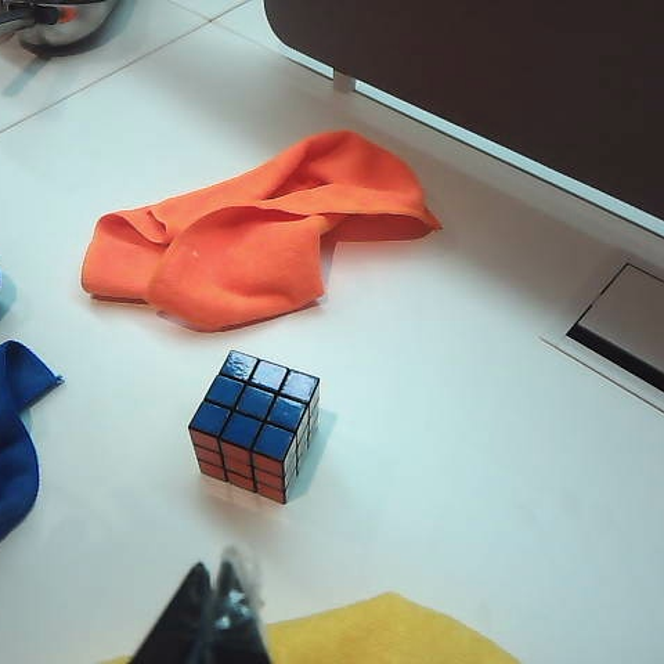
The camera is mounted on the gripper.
Q: Gripper needs to face the yellow cloth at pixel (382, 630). What's the shift across and up/down in mm? Roughly is fine. Tell me briefly.
A: Jog 57 mm to the right and 194 mm down.
Q: The cube at pixel (253, 425) closer than 300 mm to the fingertips? Return a boolean.
A: True
Q: how far forward along the approach axis is the yellow cloth relative to the finger tips
Give it in mm. Roughly is fine. Tell me briefly.
A: 119 mm more.
